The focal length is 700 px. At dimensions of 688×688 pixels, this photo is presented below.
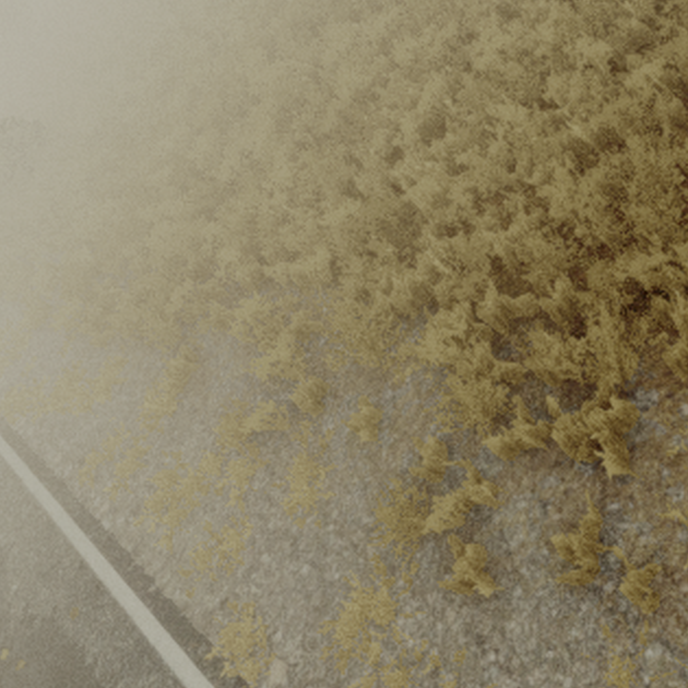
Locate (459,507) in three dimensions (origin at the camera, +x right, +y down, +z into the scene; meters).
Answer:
(0.89, 1.20, 5.29)

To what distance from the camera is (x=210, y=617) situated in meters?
7.05

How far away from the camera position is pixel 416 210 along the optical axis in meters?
7.87

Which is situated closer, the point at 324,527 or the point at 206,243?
the point at 324,527

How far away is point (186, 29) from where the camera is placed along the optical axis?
15.9 metres

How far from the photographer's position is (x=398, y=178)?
7.93 metres

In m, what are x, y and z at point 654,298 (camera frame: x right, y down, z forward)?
(2.32, -0.34, 4.92)

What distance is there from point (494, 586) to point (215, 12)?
1547 cm

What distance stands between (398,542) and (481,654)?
3.79ft

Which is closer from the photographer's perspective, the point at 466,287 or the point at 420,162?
the point at 466,287

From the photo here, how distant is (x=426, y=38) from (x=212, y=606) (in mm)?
6841

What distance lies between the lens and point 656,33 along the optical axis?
6188 mm

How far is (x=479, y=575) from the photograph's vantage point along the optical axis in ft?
16.3

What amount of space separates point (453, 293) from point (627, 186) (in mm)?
1777

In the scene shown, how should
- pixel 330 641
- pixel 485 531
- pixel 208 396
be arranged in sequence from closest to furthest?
pixel 485 531 < pixel 330 641 < pixel 208 396

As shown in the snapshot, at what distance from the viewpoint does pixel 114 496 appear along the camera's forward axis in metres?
9.26

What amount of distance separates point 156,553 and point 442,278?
4.29 metres

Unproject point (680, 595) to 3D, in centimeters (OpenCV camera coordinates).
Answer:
(201, 148, 409)

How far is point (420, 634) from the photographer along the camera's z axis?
5.32 meters

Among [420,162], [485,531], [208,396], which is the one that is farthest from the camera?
[208,396]

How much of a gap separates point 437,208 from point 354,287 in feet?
4.07

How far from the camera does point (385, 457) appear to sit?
632 cm

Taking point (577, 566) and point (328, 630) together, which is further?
point (328, 630)
